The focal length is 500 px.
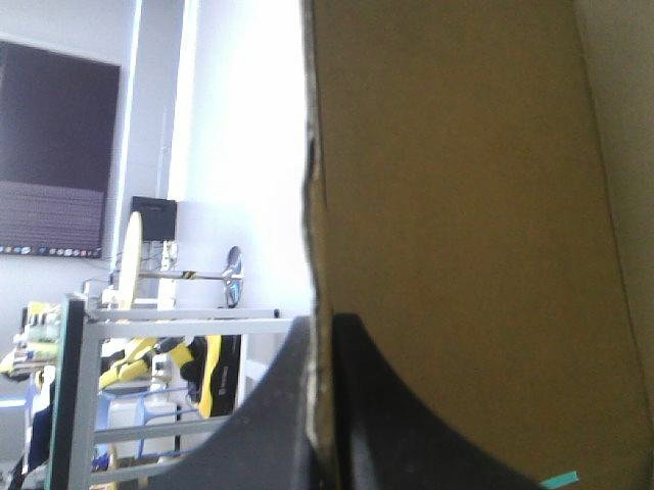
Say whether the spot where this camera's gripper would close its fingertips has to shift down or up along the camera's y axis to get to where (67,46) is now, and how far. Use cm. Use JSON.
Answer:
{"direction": "up", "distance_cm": 125.1}

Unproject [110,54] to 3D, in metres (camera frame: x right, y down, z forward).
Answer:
(-1.533, -1.200, 3.690)

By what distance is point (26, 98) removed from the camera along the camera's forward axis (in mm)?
3466

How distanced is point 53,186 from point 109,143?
476 millimetres

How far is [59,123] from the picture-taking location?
3538mm

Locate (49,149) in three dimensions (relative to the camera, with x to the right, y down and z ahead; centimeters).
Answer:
(-188.0, -48.6, 351.2)

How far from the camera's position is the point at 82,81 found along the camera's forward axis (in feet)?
11.804

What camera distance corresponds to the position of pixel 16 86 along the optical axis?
11.309 feet

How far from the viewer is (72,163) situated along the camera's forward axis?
356.3cm

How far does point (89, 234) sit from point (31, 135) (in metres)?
0.767

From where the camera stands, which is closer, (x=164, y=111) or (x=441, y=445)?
(x=441, y=445)

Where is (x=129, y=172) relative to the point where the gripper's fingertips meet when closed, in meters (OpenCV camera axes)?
(-1.416, -0.383, 3.591)

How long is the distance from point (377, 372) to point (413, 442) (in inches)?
0.84

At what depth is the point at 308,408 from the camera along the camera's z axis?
7.8 centimetres

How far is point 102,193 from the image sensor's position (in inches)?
143.07

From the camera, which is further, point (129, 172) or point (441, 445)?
point (129, 172)

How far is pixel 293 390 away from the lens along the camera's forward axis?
0.083 metres

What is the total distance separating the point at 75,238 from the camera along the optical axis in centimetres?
356.1

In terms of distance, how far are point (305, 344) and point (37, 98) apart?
400.4 cm

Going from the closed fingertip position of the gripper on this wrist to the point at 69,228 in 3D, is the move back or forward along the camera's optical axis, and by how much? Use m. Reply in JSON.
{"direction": "forward", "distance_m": 3.431}

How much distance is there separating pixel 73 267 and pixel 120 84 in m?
1.359

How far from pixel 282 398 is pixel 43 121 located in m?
3.980

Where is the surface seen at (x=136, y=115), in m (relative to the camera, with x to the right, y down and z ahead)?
(-1.371, -0.768, 3.739)

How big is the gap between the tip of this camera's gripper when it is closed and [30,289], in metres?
3.901
